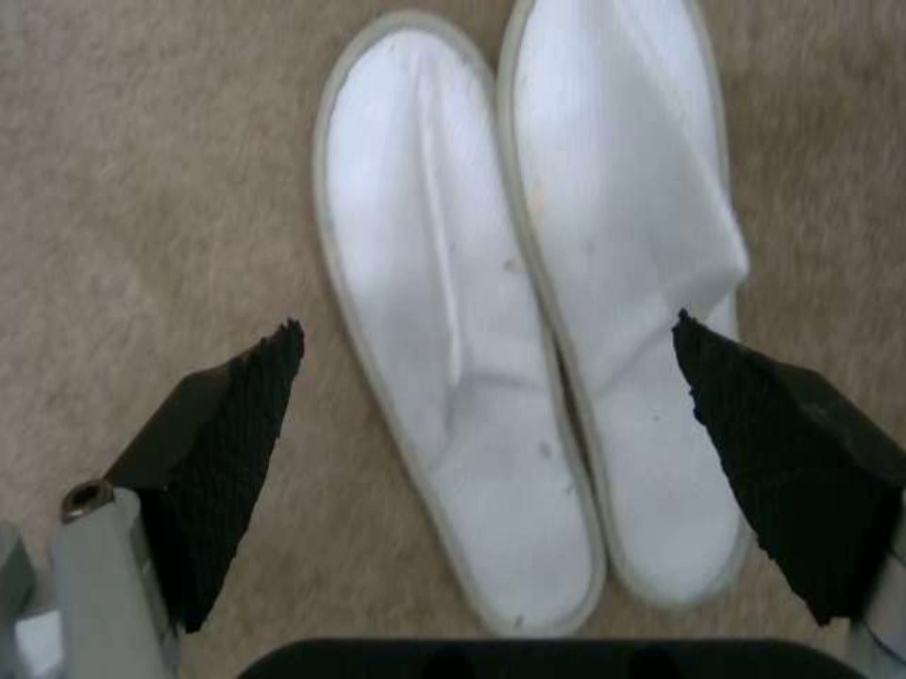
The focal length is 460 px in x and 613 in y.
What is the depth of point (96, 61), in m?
0.240
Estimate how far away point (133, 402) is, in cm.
26.6
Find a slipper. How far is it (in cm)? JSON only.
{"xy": [432, 281], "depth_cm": 21.4}
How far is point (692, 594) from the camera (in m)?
0.262
